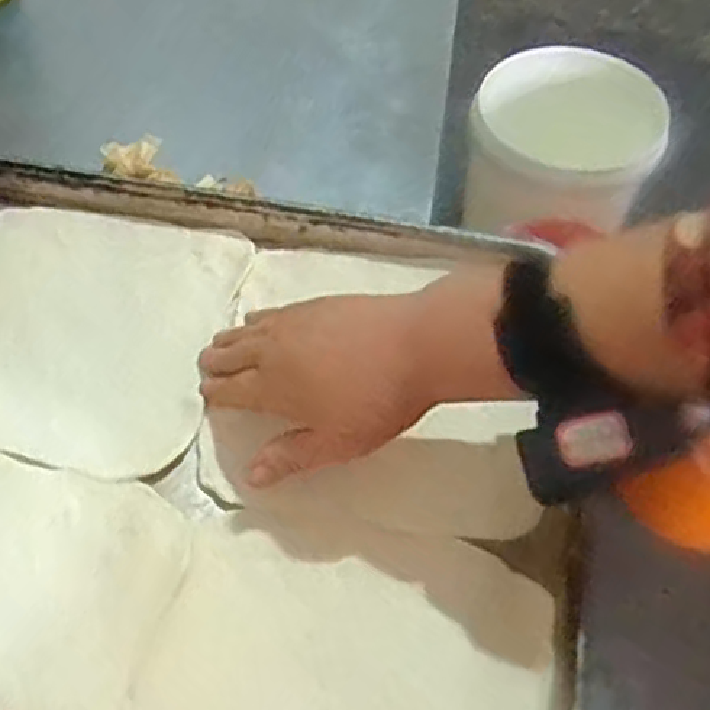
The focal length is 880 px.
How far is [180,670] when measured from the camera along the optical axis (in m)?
0.433

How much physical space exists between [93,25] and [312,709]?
71.5 cm

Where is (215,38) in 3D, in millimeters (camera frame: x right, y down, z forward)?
(-133, -303, 817)

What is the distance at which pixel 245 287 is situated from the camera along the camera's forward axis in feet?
1.823

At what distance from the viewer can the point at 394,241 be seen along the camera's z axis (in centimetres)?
56.6

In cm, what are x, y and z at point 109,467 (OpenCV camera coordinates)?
(-13.5, 6.1, 48.0)

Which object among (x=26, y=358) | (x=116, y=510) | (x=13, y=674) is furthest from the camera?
(x=26, y=358)

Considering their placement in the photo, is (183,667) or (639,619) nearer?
(183,667)

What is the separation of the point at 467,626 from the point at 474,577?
0.025 meters

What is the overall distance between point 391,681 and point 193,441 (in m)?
0.163

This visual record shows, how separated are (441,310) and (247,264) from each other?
0.188 m

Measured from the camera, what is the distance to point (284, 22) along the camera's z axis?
823mm

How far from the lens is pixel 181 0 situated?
845 mm

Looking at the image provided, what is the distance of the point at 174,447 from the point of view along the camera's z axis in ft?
1.613

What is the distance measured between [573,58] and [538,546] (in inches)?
49.44

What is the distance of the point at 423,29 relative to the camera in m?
0.850

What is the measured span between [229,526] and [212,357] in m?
0.103

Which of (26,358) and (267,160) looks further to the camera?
(267,160)

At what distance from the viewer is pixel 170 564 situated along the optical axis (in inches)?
17.82

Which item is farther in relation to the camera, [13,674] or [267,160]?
[267,160]

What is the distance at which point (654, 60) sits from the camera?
85.65 inches

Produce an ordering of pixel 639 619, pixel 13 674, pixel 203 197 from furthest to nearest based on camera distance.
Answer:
pixel 639 619 > pixel 203 197 > pixel 13 674

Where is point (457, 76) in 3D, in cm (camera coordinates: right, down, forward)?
(26.9, -74.3, 233.7)
